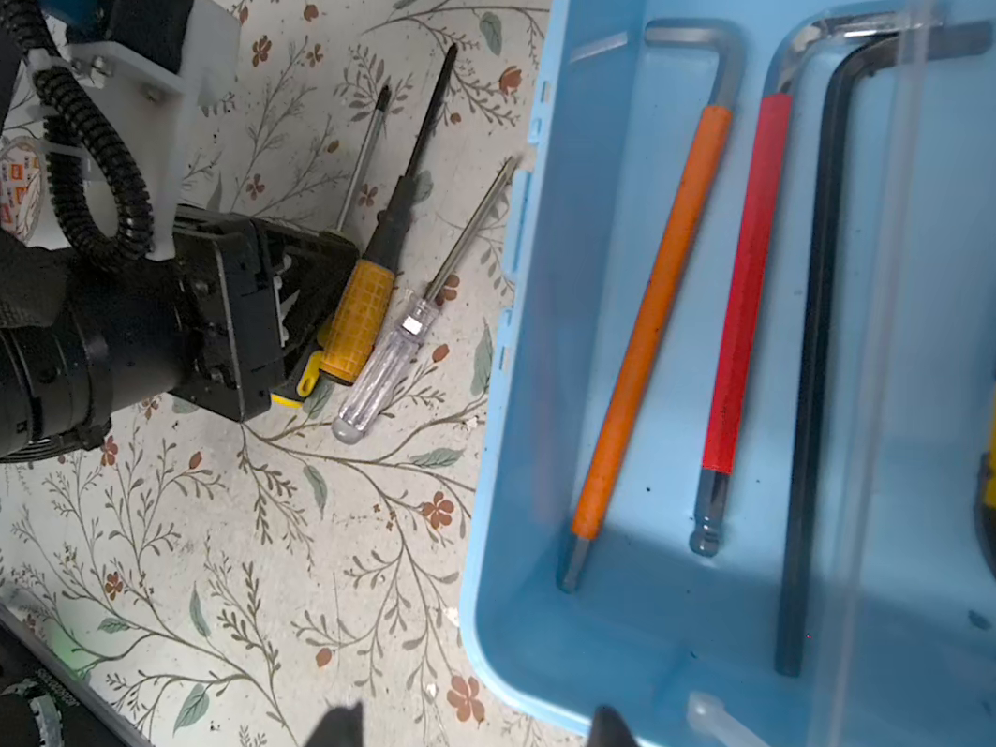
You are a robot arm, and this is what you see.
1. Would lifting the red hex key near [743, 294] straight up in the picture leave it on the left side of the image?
no
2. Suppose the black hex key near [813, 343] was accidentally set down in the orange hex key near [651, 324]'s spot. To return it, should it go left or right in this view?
right
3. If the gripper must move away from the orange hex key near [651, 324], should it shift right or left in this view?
left
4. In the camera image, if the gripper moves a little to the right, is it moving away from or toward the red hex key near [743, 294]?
toward
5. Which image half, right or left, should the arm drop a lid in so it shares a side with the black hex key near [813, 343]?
right
